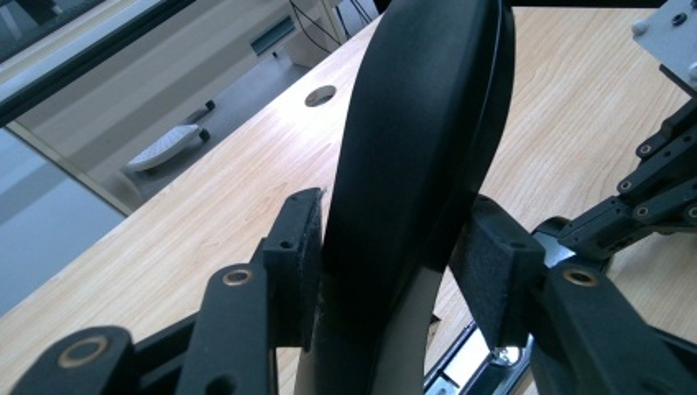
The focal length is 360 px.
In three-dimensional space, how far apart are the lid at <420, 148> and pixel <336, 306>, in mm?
Best guess: 44 mm.

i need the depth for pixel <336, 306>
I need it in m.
The camera is 0.089 m from pixel <336, 306>.

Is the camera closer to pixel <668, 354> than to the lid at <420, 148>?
Yes

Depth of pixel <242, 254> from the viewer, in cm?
The depth is 36.0 cm.

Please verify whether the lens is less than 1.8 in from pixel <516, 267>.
No

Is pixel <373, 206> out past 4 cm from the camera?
Yes

